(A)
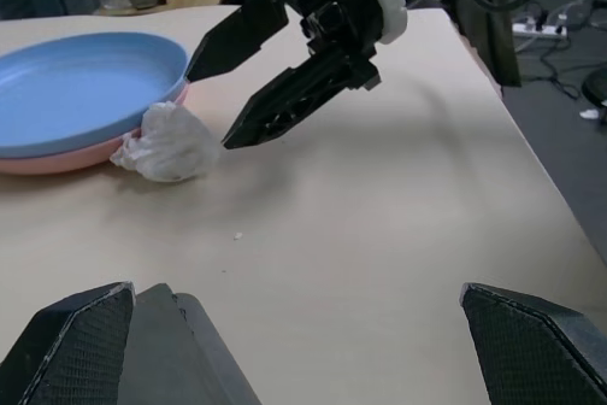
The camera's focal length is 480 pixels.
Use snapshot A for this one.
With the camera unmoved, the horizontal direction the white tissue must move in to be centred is right.
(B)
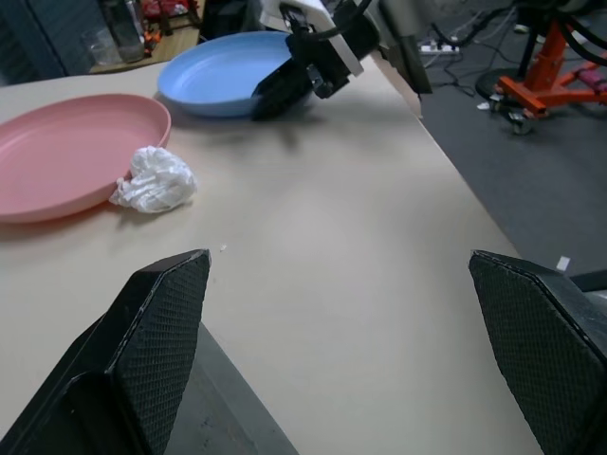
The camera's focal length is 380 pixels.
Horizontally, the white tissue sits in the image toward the left.
